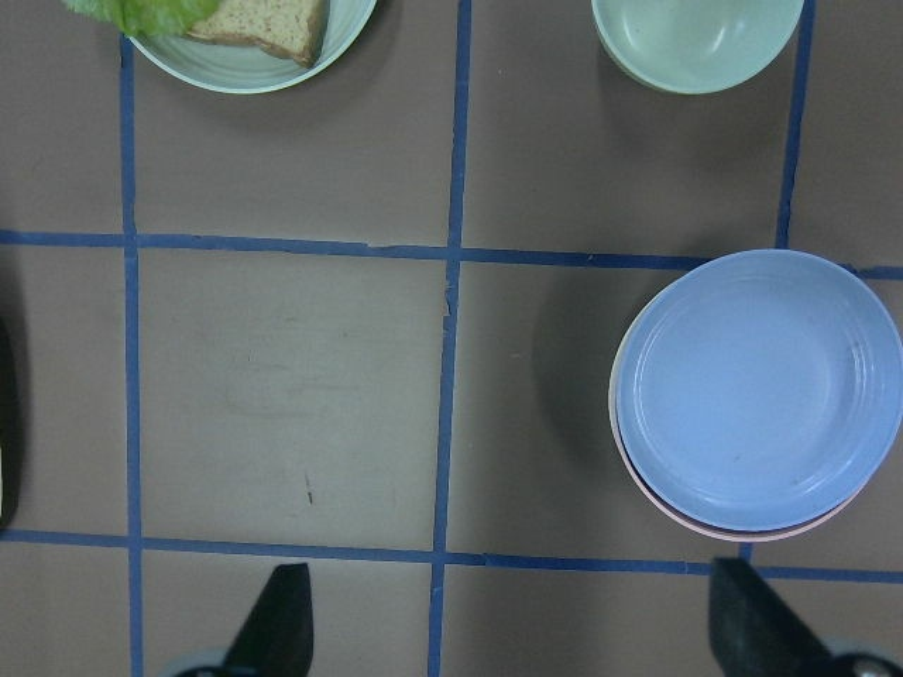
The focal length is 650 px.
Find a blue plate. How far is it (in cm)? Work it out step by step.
Position in the image: (759, 377)
Opposite edges: (759, 251), (759, 529)
Apparent span = 529 - 251 = 278 px
Actual span ≈ 20.3 cm
Distance from the camera = focal length · actual span / apparent span = 650 · 20.3 / 278 = 47.5 cm
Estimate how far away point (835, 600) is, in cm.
52.5
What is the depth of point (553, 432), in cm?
50.9
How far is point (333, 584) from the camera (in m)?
0.526
